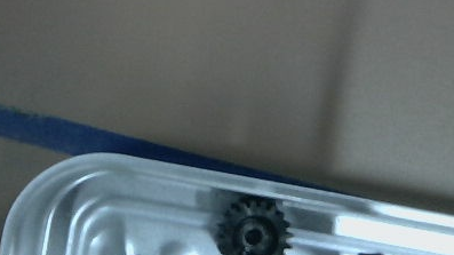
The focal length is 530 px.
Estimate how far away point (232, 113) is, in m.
0.16
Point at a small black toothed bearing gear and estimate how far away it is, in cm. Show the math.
Location: (254, 234)
Endpoints: (217, 236), (291, 236)
Apparent span = 291 - 217 = 74 px
True span ≈ 2.2 cm
Depth = focal length · true span / apparent span = 530 · 2.2 / 74 = 15.8 cm
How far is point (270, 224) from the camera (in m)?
0.15
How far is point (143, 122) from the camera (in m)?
0.16
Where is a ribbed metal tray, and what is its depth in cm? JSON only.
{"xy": [98, 208], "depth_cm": 16.0}
